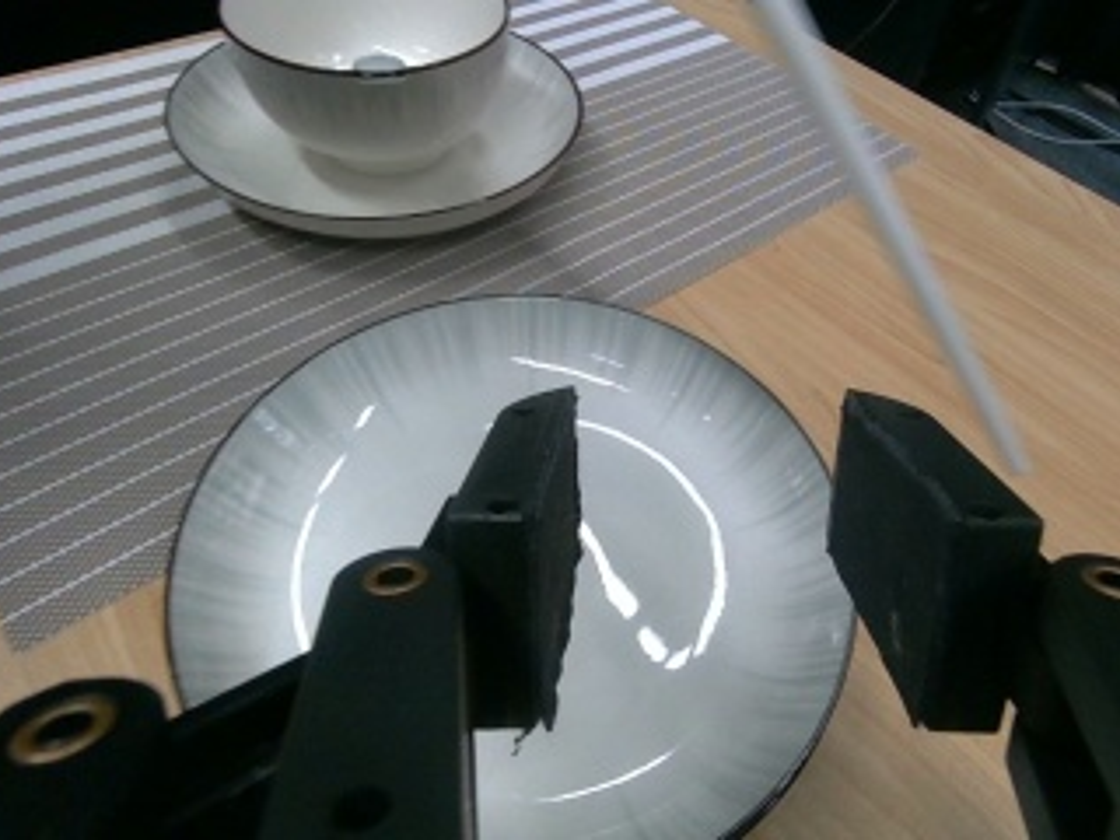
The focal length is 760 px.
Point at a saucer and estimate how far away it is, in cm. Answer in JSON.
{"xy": [295, 187], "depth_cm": 33.1}
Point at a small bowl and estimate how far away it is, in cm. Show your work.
Pixel: (372, 75)
Endpoints: (246, 87), (495, 87)
Apparent span = 495 - 246 = 249 px
Actual span ~ 9.5 cm
Distance from the camera = focal length * actual span / apparent span = 760 * 9.5 / 249 = 29.0 cm
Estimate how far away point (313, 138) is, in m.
0.305
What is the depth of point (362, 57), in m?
0.358
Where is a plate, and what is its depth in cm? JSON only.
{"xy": [712, 617], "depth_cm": 22.1}
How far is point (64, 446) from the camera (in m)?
0.249
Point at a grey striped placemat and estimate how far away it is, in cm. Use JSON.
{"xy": [110, 306], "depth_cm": 28.8}
